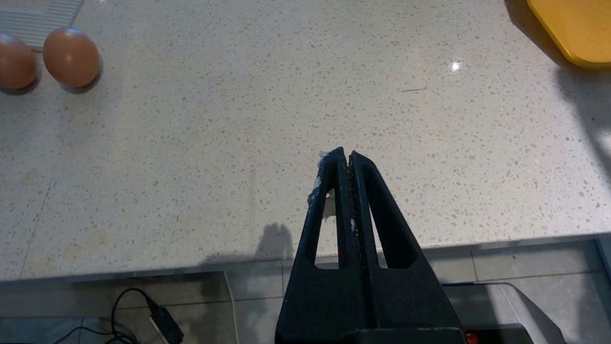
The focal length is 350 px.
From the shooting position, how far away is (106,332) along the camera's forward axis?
3.362 feet

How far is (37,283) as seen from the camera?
0.29 metres

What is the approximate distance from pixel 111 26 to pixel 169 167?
0.617ft

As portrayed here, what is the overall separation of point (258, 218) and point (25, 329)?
1.14 m

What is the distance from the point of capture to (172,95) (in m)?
0.35

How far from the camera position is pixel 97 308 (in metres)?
1.06

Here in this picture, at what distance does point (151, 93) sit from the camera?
35.5cm

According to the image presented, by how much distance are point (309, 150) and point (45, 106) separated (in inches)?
10.38

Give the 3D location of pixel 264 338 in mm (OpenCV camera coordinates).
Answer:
(-123, 493, 1042)

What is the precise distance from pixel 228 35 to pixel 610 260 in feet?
4.20

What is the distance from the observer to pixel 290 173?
1.043ft

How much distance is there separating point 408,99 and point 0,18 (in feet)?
1.45

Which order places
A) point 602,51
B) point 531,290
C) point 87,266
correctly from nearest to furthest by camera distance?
1. point 87,266
2. point 602,51
3. point 531,290

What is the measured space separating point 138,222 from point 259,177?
4.32 inches

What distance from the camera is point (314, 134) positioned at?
33.3 cm

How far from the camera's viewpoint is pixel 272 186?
31.4cm

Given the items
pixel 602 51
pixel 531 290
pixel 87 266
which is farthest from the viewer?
pixel 531 290

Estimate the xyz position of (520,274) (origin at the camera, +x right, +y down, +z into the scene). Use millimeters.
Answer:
(679, 323, 1086)

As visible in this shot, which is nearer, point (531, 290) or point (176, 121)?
point (176, 121)

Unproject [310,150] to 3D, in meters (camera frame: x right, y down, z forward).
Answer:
(0.005, -0.020, 0.327)

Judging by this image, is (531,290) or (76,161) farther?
(531,290)

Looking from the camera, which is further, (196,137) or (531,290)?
(531,290)

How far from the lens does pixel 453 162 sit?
1.043 feet
